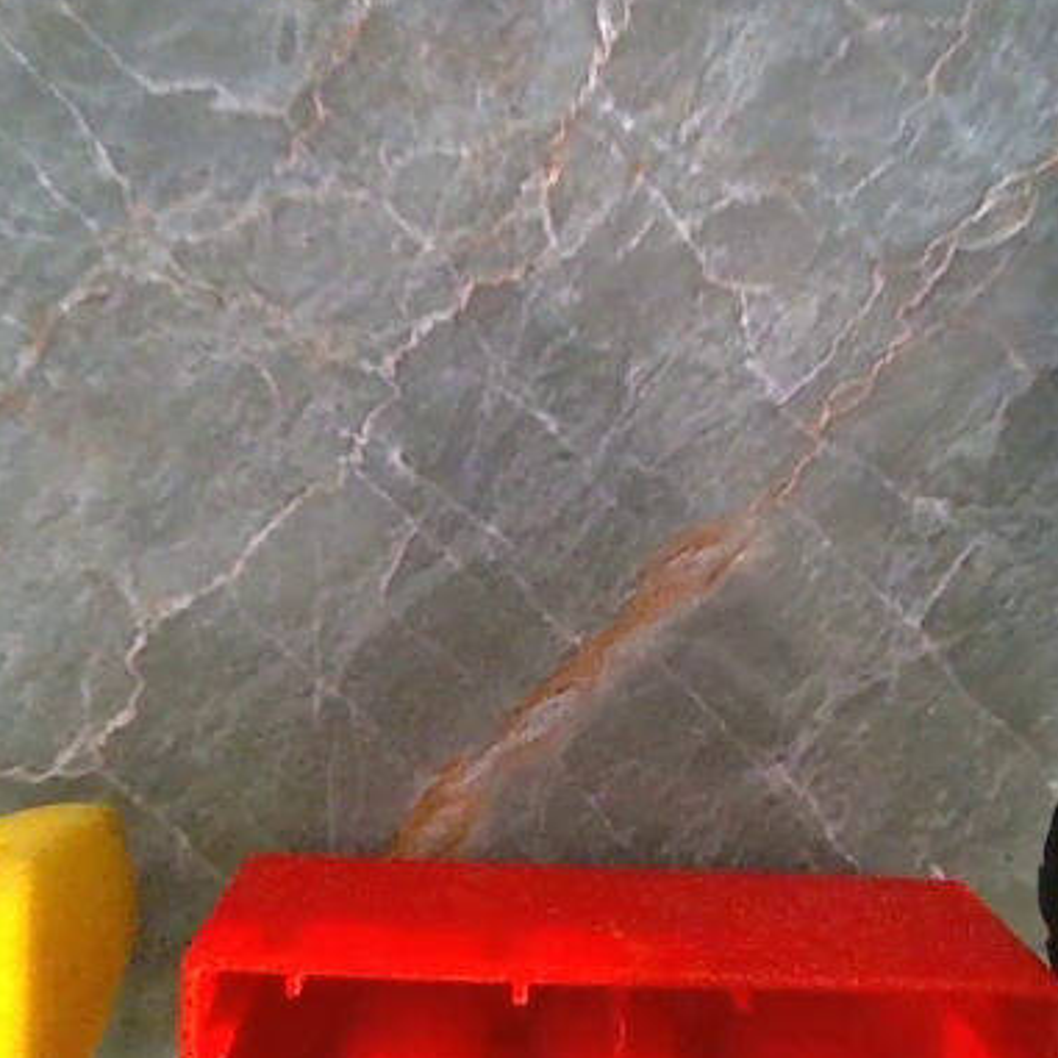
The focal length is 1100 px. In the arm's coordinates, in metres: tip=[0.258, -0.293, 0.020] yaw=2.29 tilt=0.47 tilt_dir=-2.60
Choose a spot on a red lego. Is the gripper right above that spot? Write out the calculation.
Red lego: pixel (620, 1003)
Spot straight below the gripper: (569, 859)
Offset right in the image ≈ 0.003 m
Offset up in the image ≈ -0.008 m
Image right, in the arm's axes = (cos(yaw), sin(yaw)) = (cos(2.29), sin(2.29)) = (-0.659, 0.752)
Image up, in the arm's axes = (-sin(yaw), cos(yaw)) = (-0.752, -0.659)
Move = offset right * image right + offset up * image up = 0.003 * (-0.659, 0.752) + (-0.008) * (-0.752, -0.659) = (0.004, 0.008) m
Target = tip + move = (0.258, -0.293) + (0.004, 0.008) = (0.262, -0.285) m
Length of the move = sqrt(0.004^2 + 0.008^2) = 0.009 m
Lined up (within 0.02 m)? 0.009 < 0.02, so yes
